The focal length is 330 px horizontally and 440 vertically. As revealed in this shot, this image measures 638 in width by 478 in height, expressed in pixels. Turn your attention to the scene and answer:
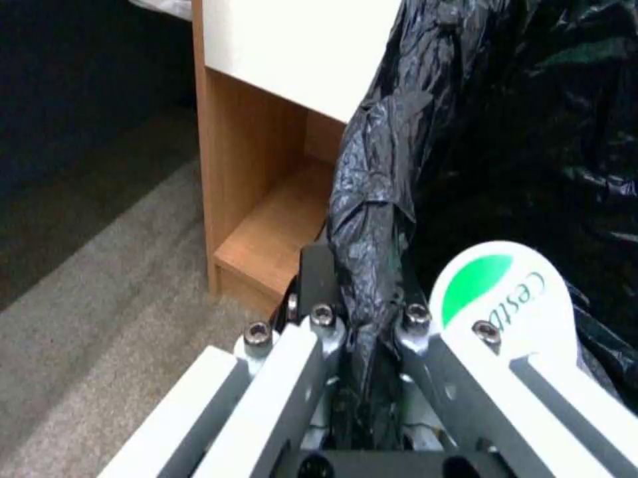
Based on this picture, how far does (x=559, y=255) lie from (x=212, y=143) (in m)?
0.362

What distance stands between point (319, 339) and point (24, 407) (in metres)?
0.493

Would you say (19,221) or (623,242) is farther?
(19,221)

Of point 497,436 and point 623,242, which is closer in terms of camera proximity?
point 497,436

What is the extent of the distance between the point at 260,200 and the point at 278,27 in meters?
0.327

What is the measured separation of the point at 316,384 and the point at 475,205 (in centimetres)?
13.9

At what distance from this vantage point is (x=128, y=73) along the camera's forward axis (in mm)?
402

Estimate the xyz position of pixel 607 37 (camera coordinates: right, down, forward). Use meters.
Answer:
(0.120, -0.063, 0.133)

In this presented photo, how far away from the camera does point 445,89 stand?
0.365 feet

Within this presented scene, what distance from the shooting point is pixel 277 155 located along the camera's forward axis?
23.10 inches

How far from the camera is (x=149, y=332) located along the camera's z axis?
1.568 ft

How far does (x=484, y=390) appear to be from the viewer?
0.229 feet

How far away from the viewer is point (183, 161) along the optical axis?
74.5cm

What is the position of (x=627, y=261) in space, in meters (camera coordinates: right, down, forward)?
(0.162, 0.009, 0.168)

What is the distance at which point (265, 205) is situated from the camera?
1.888 feet

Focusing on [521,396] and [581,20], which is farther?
[581,20]

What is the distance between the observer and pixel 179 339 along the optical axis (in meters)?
0.478
